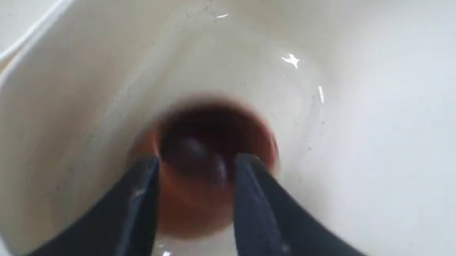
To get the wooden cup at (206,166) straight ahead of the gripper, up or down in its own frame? It's down in the gripper's frame.
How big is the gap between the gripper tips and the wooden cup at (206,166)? Distance is 157 mm.
